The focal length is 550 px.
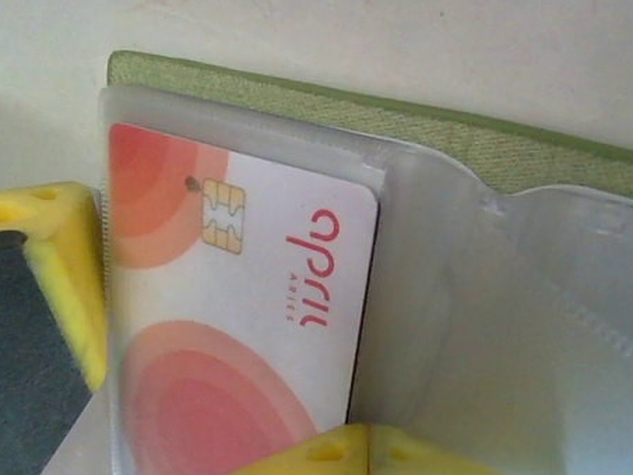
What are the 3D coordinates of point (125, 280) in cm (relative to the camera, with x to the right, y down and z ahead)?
(-3.8, 0.9, 11.2)

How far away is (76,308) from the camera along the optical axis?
9.4cm

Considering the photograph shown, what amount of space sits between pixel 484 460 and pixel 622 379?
27 mm

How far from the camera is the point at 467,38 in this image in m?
0.074

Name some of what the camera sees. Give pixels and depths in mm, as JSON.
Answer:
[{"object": "olive-green card holder", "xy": [502, 151], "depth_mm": 74}]

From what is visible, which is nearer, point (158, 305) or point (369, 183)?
point (369, 183)

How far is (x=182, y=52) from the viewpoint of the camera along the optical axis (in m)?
0.102

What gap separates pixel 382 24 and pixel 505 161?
0.027 m

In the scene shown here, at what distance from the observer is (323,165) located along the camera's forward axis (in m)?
0.086

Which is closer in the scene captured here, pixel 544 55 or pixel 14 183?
pixel 544 55

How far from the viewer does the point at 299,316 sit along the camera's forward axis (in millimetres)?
95

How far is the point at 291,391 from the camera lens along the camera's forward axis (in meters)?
0.100

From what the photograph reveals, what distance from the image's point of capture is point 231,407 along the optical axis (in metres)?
0.109

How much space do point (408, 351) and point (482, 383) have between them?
13mm

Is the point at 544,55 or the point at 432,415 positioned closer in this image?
the point at 544,55

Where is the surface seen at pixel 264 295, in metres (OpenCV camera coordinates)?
(-0.009, 0.010, 0.097)

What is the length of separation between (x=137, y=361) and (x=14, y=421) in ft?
0.103

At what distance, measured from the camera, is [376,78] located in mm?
83
